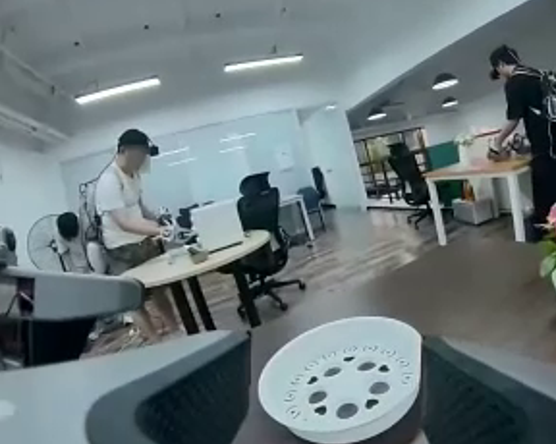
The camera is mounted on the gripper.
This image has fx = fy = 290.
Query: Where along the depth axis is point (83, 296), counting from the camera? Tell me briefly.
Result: Estimated at 0.20 m.
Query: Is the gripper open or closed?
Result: The gripper is open, with its jaws apart around the white dish.
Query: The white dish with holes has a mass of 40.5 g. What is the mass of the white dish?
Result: The white dish has a mass of 40.5 g.
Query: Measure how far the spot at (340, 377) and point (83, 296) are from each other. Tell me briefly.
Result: Estimated: 0.32 m.
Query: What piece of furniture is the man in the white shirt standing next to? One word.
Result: Table
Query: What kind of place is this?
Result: An office or workroom
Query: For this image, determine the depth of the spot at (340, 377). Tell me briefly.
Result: 0.37 m.
